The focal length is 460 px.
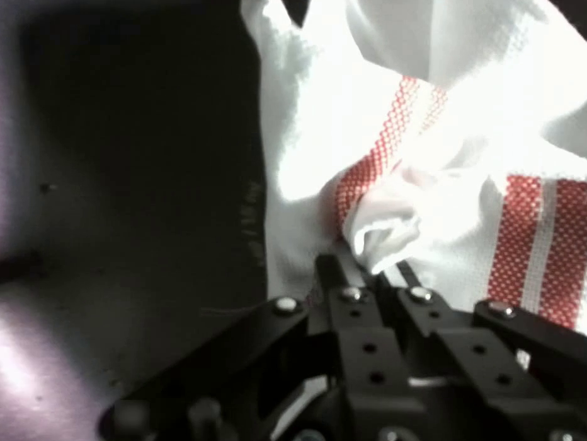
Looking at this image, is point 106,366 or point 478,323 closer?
point 478,323

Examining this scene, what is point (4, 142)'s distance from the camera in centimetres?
17.4

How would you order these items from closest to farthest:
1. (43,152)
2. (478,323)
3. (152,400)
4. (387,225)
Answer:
(152,400) → (478,323) → (387,225) → (43,152)

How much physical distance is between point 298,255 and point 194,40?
0.087 metres

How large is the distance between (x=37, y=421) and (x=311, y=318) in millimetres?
139

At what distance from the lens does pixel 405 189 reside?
0.514 ft

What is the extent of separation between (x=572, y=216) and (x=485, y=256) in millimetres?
31

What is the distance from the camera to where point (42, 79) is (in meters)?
0.172

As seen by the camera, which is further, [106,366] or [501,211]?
[106,366]

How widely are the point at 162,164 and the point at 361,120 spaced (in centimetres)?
7.9

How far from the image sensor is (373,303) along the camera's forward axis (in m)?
0.129

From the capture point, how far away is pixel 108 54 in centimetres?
17.1

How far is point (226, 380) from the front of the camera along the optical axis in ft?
0.302

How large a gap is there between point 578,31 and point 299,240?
4.76 inches

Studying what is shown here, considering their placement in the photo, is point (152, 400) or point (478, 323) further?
point (478, 323)

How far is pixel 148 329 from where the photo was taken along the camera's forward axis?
193 millimetres

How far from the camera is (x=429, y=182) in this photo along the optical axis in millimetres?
161

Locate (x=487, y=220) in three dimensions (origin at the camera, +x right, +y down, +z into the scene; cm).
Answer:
(6.8, 0.0, 16.6)

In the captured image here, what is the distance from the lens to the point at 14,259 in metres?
0.183

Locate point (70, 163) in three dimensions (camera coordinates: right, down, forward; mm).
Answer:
(-89, -23, 180)

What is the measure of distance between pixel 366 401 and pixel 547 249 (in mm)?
112

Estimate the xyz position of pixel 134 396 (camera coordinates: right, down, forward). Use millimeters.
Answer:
(-31, 34, 87)

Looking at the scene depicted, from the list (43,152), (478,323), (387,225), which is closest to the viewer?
(478,323)
